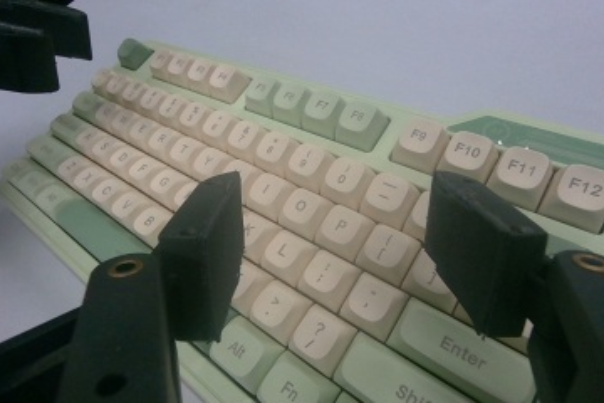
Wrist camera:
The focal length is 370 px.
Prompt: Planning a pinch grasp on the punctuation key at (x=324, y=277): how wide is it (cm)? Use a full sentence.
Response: For the punctuation key at (x=324, y=277), the width is 1.8 cm.

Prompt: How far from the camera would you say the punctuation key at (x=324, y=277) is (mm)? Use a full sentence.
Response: Seen from the camera, the punctuation key at (x=324, y=277) lies at a depth of 129 mm.

